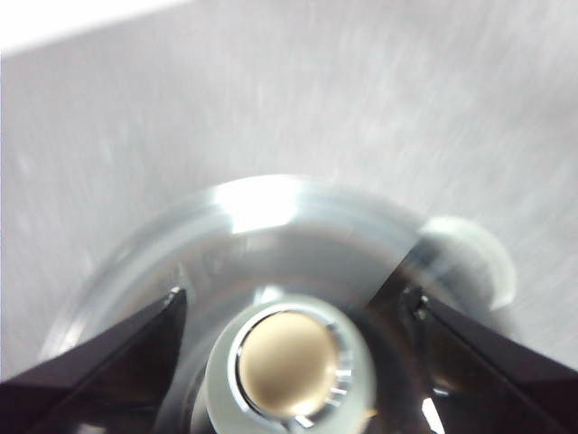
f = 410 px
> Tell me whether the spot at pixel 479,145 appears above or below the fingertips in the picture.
Above
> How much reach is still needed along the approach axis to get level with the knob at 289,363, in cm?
Approximately 1.7cm
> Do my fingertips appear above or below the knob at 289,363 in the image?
Above
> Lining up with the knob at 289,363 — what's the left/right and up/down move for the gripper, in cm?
0.2cm to the left; 3.9cm down
